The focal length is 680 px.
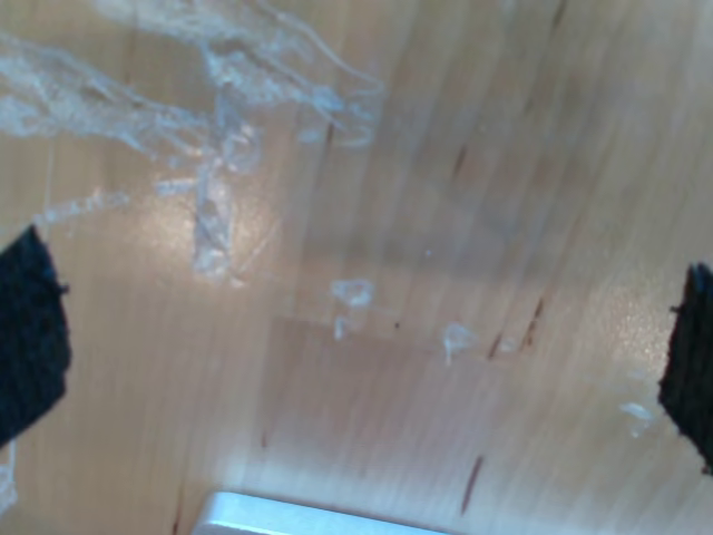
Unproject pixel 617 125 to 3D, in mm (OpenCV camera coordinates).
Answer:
(39, -21, 104)

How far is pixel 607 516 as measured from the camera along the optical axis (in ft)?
0.463

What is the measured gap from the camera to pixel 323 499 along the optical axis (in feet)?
0.475

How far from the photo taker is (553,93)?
10.3cm

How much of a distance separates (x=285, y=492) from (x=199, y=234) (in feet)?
0.200

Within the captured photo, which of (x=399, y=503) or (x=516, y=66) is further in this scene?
(x=399, y=503)

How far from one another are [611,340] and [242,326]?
67 mm

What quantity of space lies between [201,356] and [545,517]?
0.078 meters

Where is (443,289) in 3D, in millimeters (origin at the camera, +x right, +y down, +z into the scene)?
(14, 4, 119)

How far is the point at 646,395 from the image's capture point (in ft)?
0.415

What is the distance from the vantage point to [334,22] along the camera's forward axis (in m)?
0.100

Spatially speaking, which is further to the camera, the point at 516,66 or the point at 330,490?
the point at 330,490

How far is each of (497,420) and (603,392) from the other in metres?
0.020

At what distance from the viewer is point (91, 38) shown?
0.104 m

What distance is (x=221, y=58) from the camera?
10.4cm

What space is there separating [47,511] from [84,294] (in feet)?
0.199

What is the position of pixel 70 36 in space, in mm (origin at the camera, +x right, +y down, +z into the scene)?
(-45, -35, 104)

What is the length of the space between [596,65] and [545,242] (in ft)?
0.096

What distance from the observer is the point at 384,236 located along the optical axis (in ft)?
0.379

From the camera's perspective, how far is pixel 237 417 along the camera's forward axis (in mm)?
136
